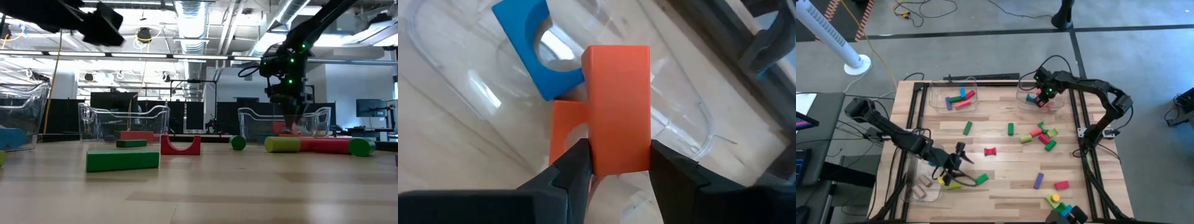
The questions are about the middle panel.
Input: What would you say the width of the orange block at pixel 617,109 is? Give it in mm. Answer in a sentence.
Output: Side to side, the width of the orange block at pixel 617,109 is about 29 millimetres.
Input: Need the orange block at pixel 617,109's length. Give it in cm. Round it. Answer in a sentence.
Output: The physical length of the orange block at pixel 617,109 comes to roughly 6 centimetres.
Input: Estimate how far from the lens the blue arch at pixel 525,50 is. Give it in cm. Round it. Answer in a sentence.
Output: Along the camera's viewing axis, the blue arch at pixel 525,50 is 12 centimetres out.
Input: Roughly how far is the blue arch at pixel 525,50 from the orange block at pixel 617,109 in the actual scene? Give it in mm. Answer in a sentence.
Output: The estimated distance from the orange block at pixel 617,109 to the blue arch at pixel 525,50 is 67 millimetres.
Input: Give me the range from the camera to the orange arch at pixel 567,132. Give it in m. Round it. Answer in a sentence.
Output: Looking through the camera, the orange arch at pixel 567,132 is about 0.13 metres away.
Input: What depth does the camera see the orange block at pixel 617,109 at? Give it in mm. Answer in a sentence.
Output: In this image, the depth of the orange block at pixel 617,109 is roughly 93 millimetres.
